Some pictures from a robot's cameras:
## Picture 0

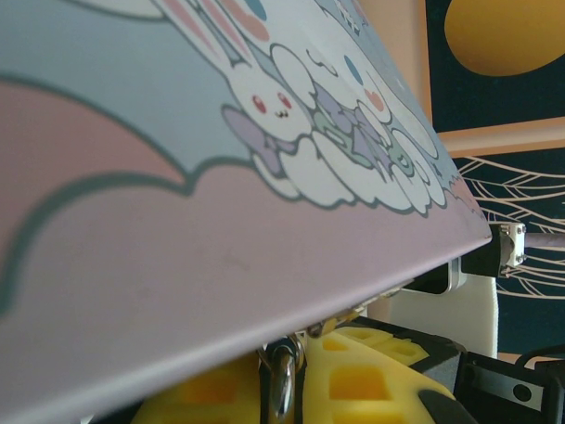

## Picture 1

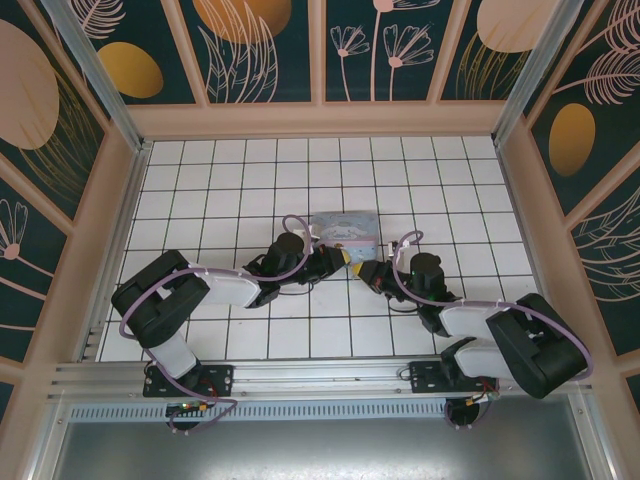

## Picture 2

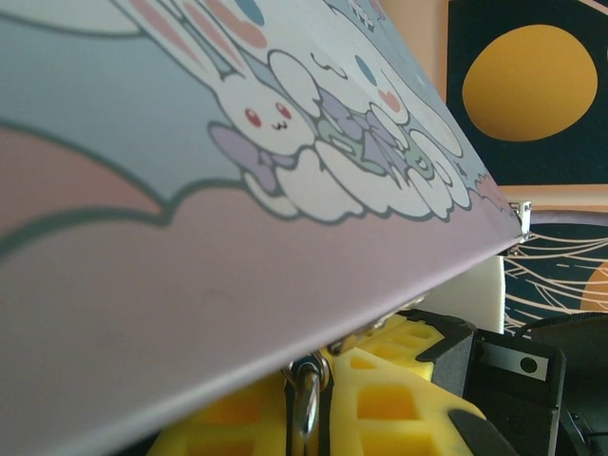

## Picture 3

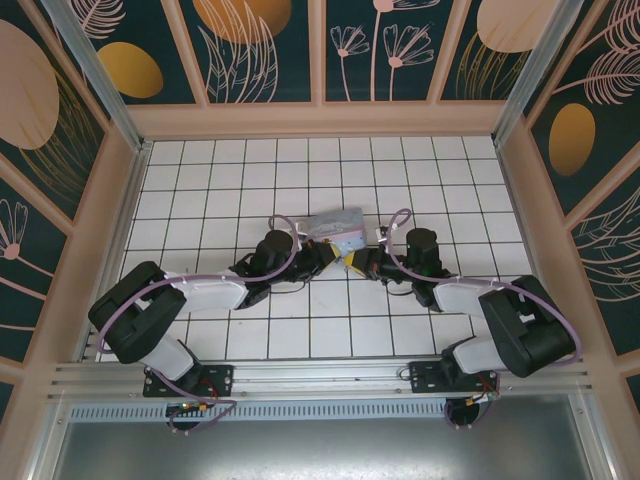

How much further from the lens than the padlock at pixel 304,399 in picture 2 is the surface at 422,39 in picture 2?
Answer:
Approx. 0.563 metres.
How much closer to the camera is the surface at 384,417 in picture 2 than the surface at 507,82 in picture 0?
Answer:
0.467 metres.
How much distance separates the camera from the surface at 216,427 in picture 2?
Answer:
Approx. 0.060 metres.
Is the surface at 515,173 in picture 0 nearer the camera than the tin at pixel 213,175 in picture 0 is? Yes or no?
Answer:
No.
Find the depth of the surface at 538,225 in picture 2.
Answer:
Approx. 0.570 metres.
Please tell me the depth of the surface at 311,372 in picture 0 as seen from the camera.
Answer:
Approx. 0.069 metres.
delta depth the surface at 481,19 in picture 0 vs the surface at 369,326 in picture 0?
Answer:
Approx. 0.372 metres.
